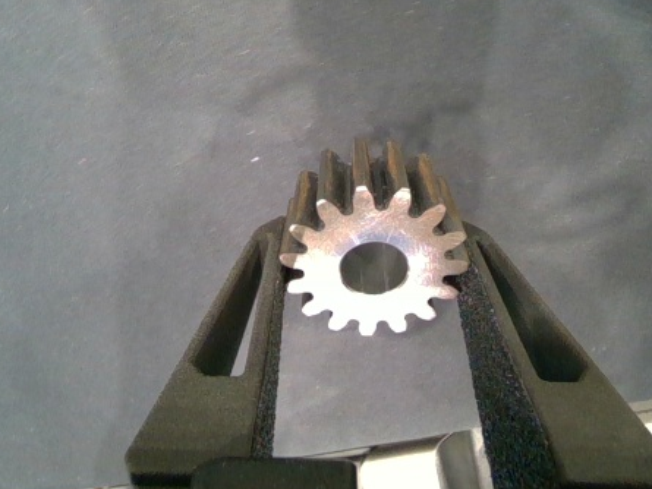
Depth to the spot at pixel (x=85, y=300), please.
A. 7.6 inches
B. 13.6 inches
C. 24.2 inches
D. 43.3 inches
A. 7.6 inches

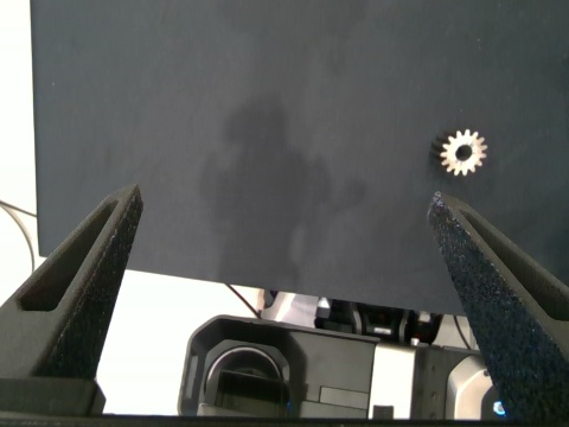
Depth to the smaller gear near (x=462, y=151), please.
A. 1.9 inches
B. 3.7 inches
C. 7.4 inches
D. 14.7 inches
D. 14.7 inches

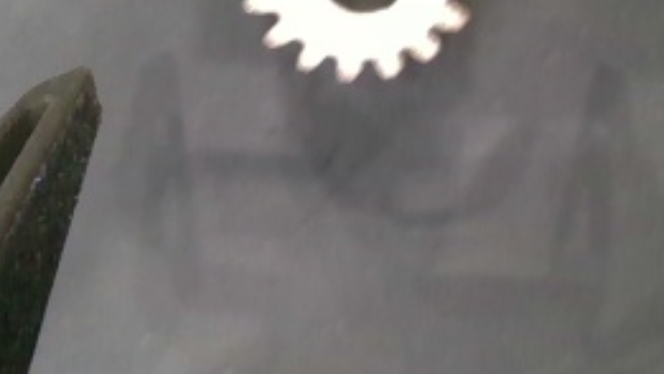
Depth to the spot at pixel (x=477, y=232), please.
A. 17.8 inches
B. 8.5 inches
B. 8.5 inches

